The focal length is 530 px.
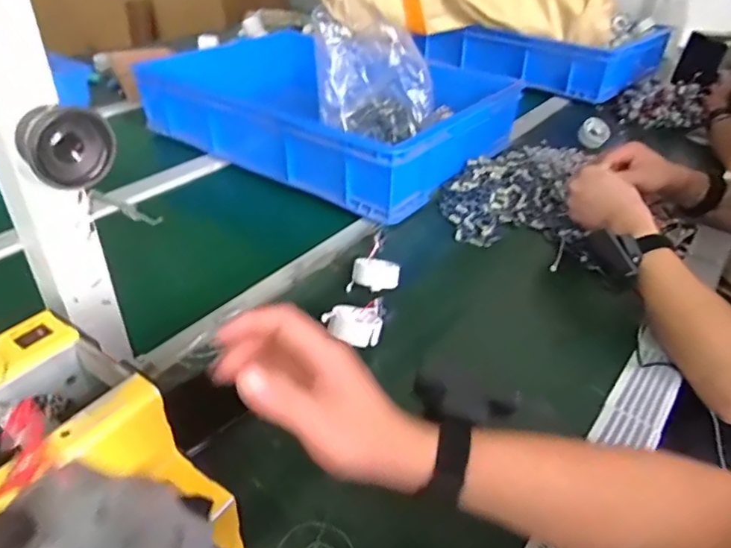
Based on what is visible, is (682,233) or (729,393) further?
(682,233)

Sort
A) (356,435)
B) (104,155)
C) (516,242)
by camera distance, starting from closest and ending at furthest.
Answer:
(356,435)
(104,155)
(516,242)

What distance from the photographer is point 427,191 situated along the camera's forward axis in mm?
812

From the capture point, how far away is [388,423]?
337 millimetres

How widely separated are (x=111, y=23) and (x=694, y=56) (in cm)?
226.3

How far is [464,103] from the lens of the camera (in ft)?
3.52

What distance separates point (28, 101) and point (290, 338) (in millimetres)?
222

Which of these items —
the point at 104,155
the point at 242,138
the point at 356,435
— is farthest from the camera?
the point at 242,138

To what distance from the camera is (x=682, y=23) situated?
1611mm

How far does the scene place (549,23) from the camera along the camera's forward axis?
122.9 cm

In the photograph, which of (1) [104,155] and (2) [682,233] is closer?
(1) [104,155]

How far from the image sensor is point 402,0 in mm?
1248

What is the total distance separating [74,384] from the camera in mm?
379

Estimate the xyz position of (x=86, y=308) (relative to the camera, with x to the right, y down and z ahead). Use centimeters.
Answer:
(-22.3, 2.7, 42.9)

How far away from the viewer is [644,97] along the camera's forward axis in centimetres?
115.7

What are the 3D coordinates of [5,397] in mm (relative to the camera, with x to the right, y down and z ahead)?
(-229, 79, 343)

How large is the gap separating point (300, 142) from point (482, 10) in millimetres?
735

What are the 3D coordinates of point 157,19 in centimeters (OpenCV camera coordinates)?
(-92.5, -113.4, 236.7)

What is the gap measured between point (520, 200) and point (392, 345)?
365mm

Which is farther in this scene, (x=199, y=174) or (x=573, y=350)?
(x=199, y=174)

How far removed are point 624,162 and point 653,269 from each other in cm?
24.3

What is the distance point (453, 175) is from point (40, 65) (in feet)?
2.08

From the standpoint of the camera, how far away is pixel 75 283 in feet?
1.37
